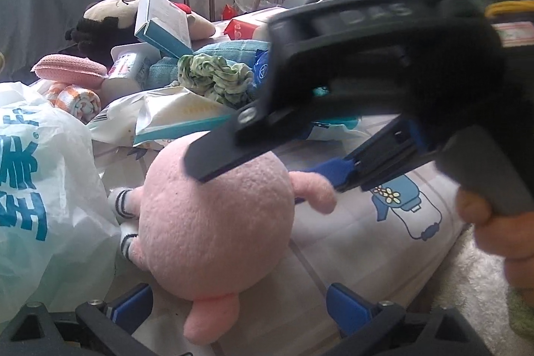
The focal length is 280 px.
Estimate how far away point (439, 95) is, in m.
0.073
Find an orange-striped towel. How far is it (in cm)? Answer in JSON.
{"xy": [81, 102], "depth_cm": 22.3}
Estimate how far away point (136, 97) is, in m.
0.203
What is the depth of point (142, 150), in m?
0.244
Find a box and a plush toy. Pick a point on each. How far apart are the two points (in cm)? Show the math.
Box: pixel (160, 25), depth ≈ 24.3 cm
Plush toy: pixel (209, 240), depth ≈ 12.1 cm
Offset across the image ≈ 23.0 cm
Depth offset = 24.3 − 12.1 = 12.2 cm
Distance = √(offset across the image² + depth offset²) = √(23.0² + 12.2²) = 26.0 cm
